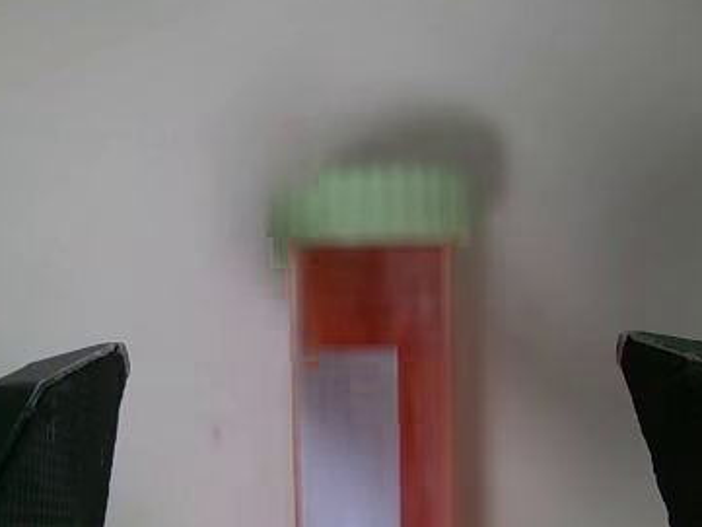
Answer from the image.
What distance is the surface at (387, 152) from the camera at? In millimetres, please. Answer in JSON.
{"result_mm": 145}
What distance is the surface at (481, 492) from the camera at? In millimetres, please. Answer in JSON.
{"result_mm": 139}
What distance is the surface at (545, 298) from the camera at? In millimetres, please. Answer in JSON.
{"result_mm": 141}
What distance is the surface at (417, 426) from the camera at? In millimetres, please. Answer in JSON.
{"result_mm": 123}
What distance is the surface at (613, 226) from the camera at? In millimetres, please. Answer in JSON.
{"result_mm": 142}
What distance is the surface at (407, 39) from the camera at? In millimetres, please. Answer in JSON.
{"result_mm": 146}
